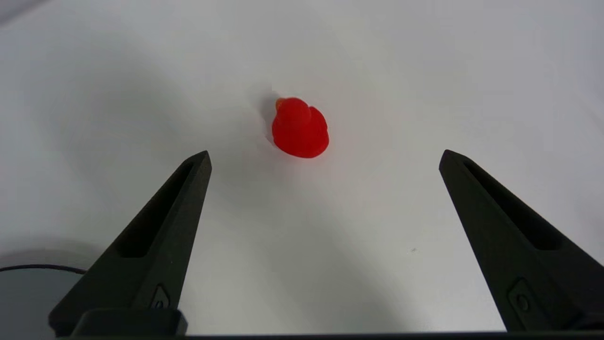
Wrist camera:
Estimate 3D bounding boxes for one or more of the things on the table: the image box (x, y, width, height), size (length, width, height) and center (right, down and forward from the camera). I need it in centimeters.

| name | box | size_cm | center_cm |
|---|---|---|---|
| red rubber duck | [272, 98, 57, 60] | [4.5, 3.8, 4.3] | [-0.1, -3.0, 24.9] |

